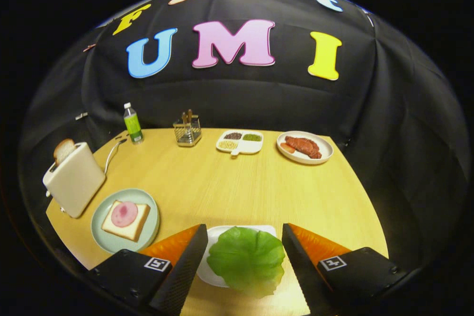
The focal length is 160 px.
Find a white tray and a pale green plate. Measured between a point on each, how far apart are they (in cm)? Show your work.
White tray: pixel (249, 147), depth ≈ 51.5 cm
Pale green plate: pixel (122, 195), depth ≈ 29.5 cm
Gap across the image ≈ 36.2 cm
Depth gap = 51.5 - 29.5 = 22.0 cm
Distance = √(gap across the image² + depth gap²) = √(36.2² + 22.0²) = 42.4 cm
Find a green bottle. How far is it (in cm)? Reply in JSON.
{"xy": [131, 119], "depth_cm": 50.7}
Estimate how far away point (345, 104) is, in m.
0.62
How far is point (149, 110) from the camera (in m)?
0.68
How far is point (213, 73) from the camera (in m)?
0.56
